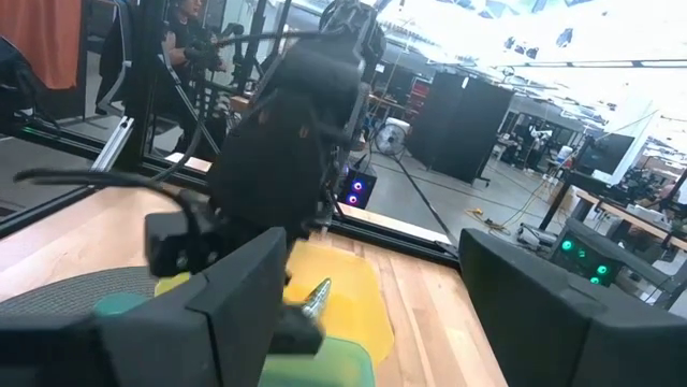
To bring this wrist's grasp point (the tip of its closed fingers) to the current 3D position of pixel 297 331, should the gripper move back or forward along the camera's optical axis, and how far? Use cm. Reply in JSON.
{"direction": "forward", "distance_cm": 11.6}

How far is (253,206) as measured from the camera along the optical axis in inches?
7.54

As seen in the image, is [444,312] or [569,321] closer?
[569,321]

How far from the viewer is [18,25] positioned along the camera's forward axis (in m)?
2.25

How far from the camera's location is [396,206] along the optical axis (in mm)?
3728

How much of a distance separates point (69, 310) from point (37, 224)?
0.623 feet

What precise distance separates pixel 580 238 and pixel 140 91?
3637 mm

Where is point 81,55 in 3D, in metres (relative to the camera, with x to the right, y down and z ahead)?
(-2.244, -1.149, 2.930)

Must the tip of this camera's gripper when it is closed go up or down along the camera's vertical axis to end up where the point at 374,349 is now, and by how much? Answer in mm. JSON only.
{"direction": "down", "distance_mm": 163}

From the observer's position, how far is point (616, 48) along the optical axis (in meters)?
4.42

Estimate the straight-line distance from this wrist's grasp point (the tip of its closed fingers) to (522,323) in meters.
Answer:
0.04

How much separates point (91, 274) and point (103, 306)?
0.15 m

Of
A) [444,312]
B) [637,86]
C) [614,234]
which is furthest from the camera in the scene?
[637,86]

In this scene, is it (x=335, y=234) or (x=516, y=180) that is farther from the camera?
(x=516, y=180)

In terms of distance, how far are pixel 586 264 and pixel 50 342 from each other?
12.213ft

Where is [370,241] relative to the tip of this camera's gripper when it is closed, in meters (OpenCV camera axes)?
(0.051, 0.093, 0.641)

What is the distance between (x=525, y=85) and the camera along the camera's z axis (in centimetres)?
519.9

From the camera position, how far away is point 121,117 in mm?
671

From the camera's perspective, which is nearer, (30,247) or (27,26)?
(30,247)

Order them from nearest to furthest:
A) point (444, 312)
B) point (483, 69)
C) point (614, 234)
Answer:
1. point (444, 312)
2. point (614, 234)
3. point (483, 69)

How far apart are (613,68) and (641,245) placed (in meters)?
2.70

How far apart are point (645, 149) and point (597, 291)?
4743 millimetres

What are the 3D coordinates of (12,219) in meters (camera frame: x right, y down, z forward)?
(-0.437, 0.040, 0.452)

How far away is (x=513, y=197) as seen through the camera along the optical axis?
5.36 meters

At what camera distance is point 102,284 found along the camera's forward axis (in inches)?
15.85

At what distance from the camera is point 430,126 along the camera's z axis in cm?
566.7

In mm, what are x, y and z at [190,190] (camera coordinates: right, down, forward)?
(-313, 3, 708)
